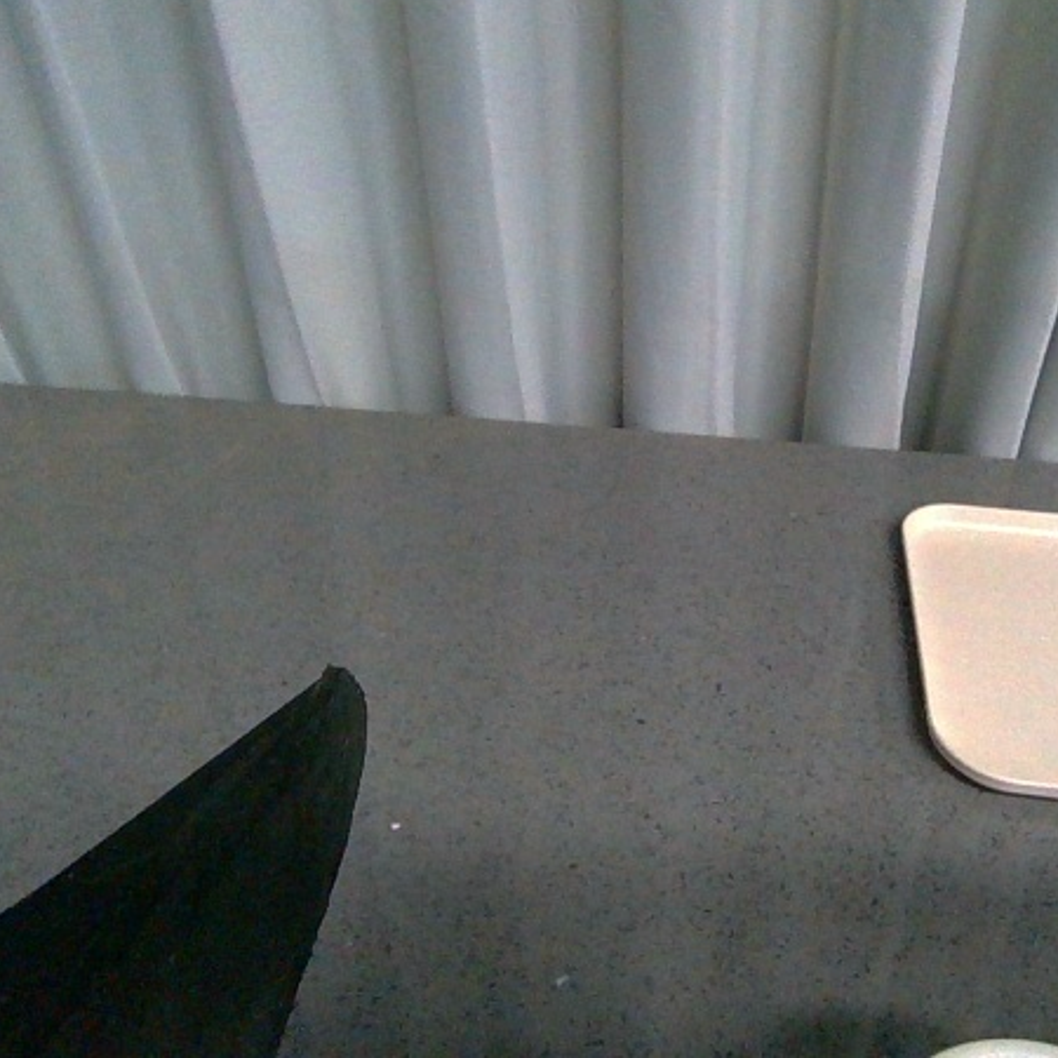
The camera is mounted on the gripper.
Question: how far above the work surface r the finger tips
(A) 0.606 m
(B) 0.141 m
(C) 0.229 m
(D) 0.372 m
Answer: (C) 0.229 m

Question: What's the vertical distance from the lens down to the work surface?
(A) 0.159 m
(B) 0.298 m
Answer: (B) 0.298 m

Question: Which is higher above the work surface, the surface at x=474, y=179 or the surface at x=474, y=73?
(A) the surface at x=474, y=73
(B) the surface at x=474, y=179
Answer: (A) the surface at x=474, y=73

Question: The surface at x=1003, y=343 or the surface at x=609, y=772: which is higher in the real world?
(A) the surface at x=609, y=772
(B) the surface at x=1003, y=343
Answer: (B) the surface at x=1003, y=343

